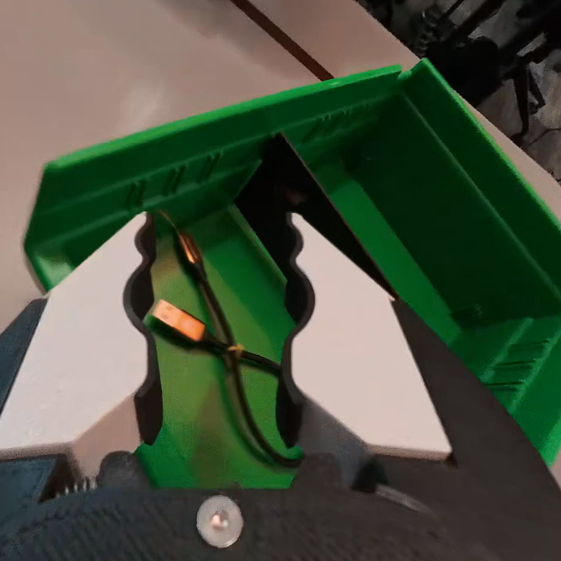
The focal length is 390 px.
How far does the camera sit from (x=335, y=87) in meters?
0.230

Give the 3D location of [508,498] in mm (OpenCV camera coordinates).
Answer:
(31, 30, 65)

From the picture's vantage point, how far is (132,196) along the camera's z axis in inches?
7.06

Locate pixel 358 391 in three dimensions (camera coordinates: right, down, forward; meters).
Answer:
(0.013, 0.019, 0.076)

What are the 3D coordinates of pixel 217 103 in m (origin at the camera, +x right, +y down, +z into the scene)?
(-0.057, -0.154, 0.316)

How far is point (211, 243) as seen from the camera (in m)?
0.268

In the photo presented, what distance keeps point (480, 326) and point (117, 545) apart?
356 millimetres

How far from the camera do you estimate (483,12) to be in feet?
5.176

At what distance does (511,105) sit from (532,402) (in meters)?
2.567

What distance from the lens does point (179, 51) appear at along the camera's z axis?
1.029 ft

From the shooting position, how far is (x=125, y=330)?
3.13 inches

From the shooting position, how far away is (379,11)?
1.858 metres

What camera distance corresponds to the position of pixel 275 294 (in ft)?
0.927

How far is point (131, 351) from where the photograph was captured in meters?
0.075
